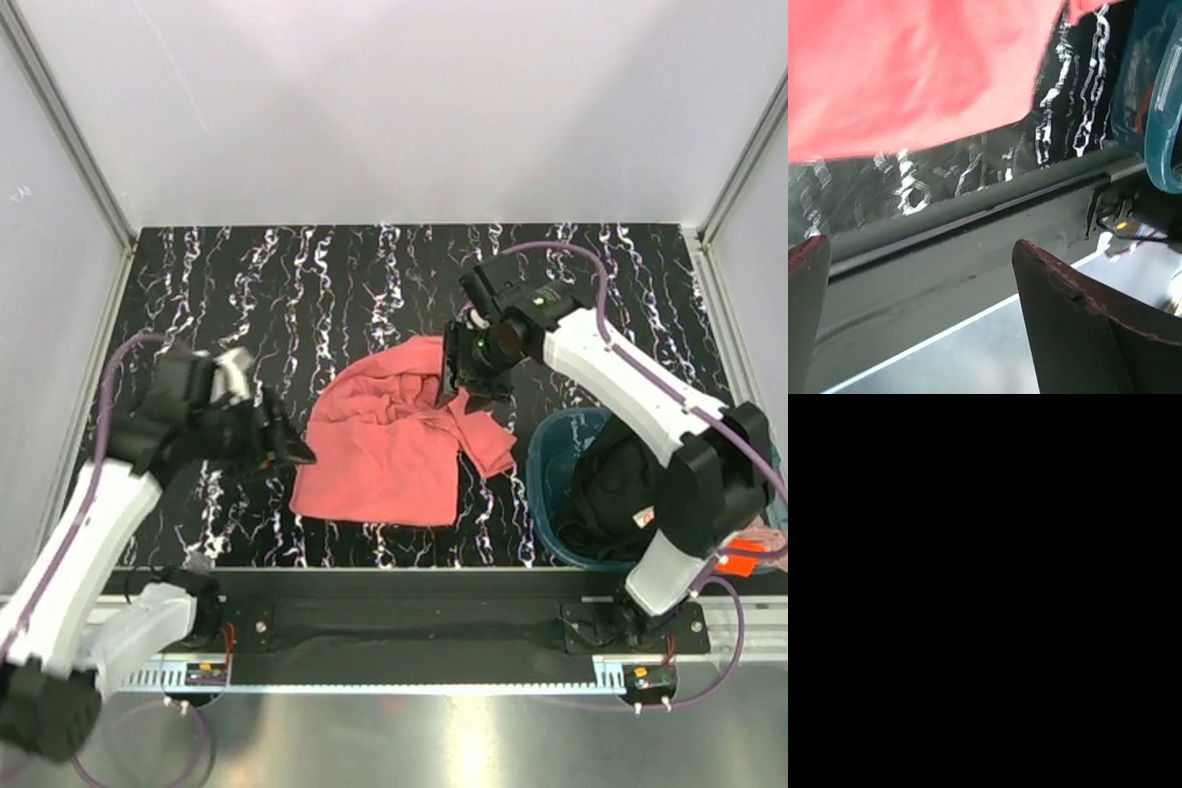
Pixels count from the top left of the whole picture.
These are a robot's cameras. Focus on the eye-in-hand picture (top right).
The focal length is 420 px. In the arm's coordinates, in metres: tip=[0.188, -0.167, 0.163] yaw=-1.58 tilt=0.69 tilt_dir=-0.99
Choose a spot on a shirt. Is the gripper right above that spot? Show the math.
Shirt: pixel (873, 39)
Spot straight below the gripper: (792, 131)
Error right in the picture: about 0.058 m
Error up in the picture: about 0.048 m
Picture right, in the arm's axes = (cos(yaw), sin(yaw)) = (cos(-1.58), sin(-1.58)) = (-0.009, -1.000)
Picture up, in the arm's axes = (-sin(yaw), cos(yaw)) = (1.000, -0.009)
Move = error right * picture right + error up * picture up = 0.058 * (-0.009, -1.000) + 0.048 * (1.000, -0.009) = (0.047, -0.058) m
Target = tip + move = (0.188, -0.167) + (0.047, -0.058) = (0.235, -0.225) m
Distance to move = sqrt(0.047^2 + (-0.058)^2) = 0.075 m
Lined up (within 0.02 m)? 0.075 >= 0.02, so no
